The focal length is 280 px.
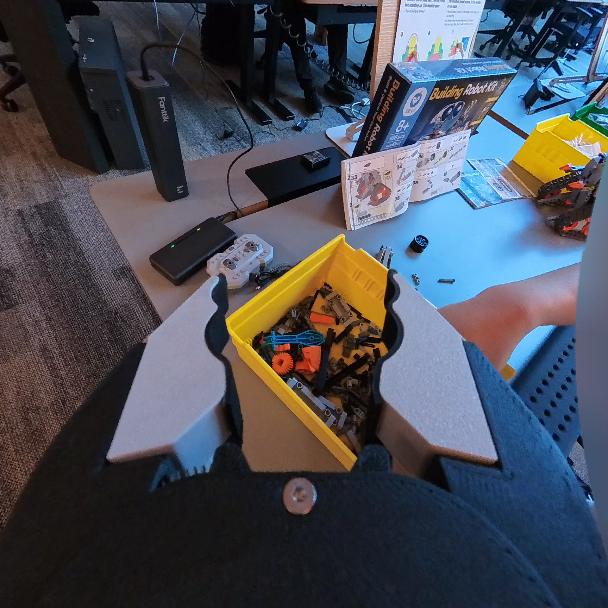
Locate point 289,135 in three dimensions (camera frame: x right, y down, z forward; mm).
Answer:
(-97, -1164, 1934)

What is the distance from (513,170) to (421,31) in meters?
0.50

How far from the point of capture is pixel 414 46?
507mm

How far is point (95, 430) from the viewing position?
6.6cm

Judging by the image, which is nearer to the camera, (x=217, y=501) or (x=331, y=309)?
(x=217, y=501)

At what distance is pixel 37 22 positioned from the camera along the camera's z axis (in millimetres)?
1008

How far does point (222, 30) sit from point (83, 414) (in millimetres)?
2887

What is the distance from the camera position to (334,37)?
6.863 feet

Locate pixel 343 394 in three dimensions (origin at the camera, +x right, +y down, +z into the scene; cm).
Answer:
(5.4, 12.0, 38.0)

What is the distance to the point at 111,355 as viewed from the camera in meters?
1.03

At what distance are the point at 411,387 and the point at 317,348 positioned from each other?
0.31m

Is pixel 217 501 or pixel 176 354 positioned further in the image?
pixel 176 354

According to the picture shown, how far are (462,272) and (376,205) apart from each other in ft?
0.71

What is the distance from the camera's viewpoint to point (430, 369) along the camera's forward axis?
7.9cm

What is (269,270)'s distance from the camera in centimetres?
46.4

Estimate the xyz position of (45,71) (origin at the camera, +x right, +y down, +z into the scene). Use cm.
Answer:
(-103.6, -93.6, 113.8)

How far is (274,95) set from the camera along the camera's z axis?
2180mm

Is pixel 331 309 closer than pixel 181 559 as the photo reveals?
No

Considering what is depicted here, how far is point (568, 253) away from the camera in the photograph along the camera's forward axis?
2.137 ft

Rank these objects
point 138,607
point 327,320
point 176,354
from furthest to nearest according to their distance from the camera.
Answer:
point 327,320 → point 176,354 → point 138,607

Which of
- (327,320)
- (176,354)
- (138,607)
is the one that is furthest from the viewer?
(327,320)

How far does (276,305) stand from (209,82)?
2483mm

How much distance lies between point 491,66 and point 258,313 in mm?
645
